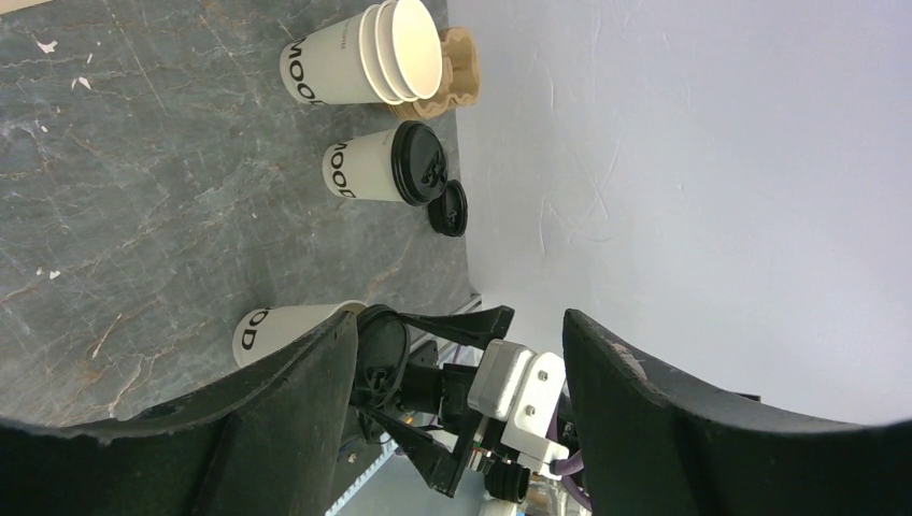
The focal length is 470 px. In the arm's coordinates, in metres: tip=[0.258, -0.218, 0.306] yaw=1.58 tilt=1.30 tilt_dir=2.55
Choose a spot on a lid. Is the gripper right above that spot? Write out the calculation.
Lid: pixel (419, 155)
Spot straight below the gripper: (13, 300)
Offset right in the image ~ 0.271 m
Offset up in the image ~ 0.138 m
Image right, in the arm's axes = (cos(yaw), sin(yaw)) = (cos(1.58), sin(1.58)) = (-0.009, 1.000)
Image up, in the arm's axes = (-sin(yaw), cos(yaw)) = (-1.000, -0.009)
Move = offset right * image right + offset up * image up = 0.271 * (-0.009, 1.000) + 0.138 * (-1.000, -0.009) = (-0.140, 0.270) m
New position = tip + move = (0.258, -0.218) + (-0.140, 0.270) = (0.118, 0.052) m
Length of the move = sqrt((-0.140)**2 + 0.270**2) = 0.304 m
Lined up (within 0.02 m)? 0.304 >= 0.02, so no
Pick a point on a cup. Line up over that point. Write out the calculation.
Cup: pixel (384, 166)
Spot straight below the gripper: (13, 300)
Offset right in the image ~ 0.249 m
Offset up in the image ~ 0.125 m
Image right, in the arm's axes = (cos(yaw), sin(yaw)) = (cos(1.58), sin(1.58)) = (-0.009, 1.000)
Image up, in the arm's axes = (-sin(yaw), cos(yaw)) = (-1.000, -0.009)
Move = offset right * image right + offset up * image up = 0.249 * (-0.009, 1.000) + 0.125 * (-1.000, -0.009) = (-0.127, 0.248) m
New position = tip + move = (0.258, -0.218) + (-0.127, 0.248) = (0.131, 0.030) m
Length of the move = sqrt((-0.127)**2 + 0.248**2) = 0.279 m
Already lined up (within 0.02 m)? 0.279 >= 0.02, so no
